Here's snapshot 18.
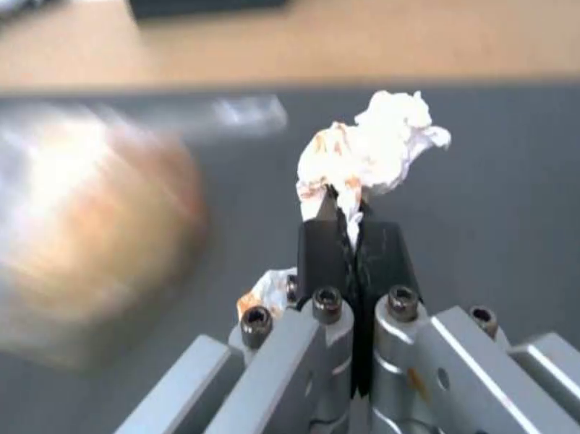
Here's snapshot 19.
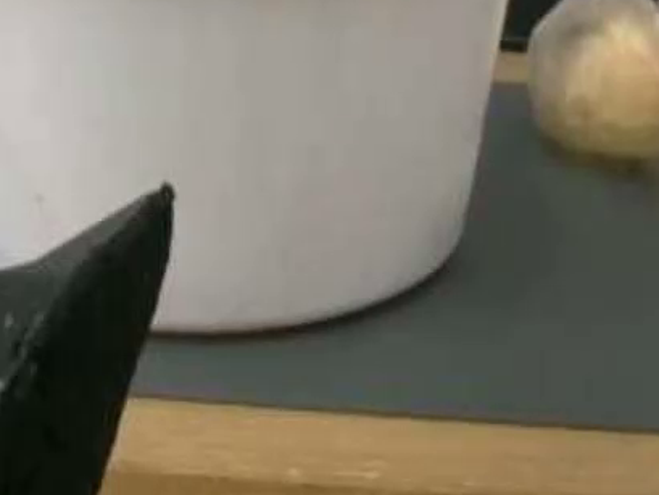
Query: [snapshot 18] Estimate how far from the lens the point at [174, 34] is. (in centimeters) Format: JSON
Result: {"answer_cm": 36.8}
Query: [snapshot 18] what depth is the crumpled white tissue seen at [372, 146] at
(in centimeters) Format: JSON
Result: {"answer_cm": 13.5}
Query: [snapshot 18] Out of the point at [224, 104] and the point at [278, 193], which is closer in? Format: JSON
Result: {"answer": "point at [278, 193]"}
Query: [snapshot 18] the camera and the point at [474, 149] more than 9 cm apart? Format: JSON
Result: {"answer": true}
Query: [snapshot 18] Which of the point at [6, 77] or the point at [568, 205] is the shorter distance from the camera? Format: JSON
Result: {"answer": "point at [568, 205]"}
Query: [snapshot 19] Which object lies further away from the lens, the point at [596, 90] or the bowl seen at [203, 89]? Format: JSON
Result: {"answer": "point at [596, 90]"}
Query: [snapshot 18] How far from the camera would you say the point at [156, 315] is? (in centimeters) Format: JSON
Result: {"answer_cm": 14.4}
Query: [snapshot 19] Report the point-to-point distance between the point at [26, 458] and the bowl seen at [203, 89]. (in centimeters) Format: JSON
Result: {"answer_cm": 12.6}
